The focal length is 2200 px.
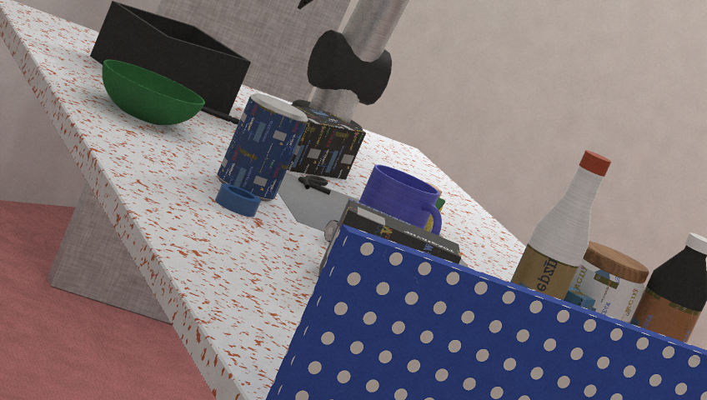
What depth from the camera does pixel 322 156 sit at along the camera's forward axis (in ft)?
9.44

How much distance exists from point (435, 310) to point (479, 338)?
0.05 m

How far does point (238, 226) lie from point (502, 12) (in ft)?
12.68

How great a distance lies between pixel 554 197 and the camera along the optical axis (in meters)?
6.07

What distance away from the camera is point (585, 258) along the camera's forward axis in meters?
2.42

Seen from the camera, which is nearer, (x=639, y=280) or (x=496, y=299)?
(x=496, y=299)

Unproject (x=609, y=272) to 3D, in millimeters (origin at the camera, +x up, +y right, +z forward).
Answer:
(-80, 279, 2402)

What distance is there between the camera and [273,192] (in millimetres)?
2586

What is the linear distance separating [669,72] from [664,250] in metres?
0.48

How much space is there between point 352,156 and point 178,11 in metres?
2.25

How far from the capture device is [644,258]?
5915mm

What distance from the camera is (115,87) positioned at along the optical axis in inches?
107.12

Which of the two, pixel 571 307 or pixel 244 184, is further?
pixel 244 184

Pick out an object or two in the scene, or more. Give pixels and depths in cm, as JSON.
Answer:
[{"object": "bowl", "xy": [149, 94], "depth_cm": 270.4}]

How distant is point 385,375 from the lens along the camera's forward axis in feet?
5.71

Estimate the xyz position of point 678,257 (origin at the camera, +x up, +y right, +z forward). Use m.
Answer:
(-0.063, 0.359, 2.436)

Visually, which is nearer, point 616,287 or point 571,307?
point 571,307

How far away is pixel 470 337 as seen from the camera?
1.75 meters
